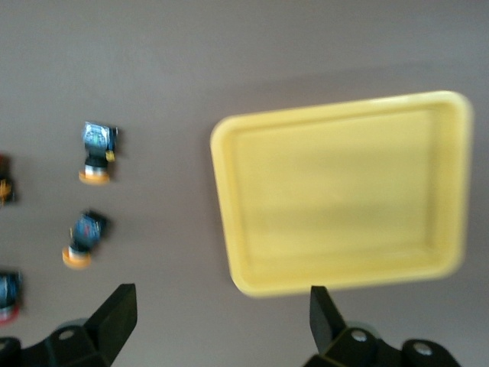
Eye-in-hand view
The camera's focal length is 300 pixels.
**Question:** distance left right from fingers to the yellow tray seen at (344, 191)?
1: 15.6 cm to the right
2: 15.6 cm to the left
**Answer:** 1

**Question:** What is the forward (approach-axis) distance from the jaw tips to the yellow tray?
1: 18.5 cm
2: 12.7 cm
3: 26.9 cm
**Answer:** 3

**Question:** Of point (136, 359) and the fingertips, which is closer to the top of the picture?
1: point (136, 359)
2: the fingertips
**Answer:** 2

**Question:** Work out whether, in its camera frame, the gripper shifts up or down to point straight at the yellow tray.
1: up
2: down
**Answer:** 1

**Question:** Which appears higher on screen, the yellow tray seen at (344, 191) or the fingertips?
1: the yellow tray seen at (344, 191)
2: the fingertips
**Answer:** 1

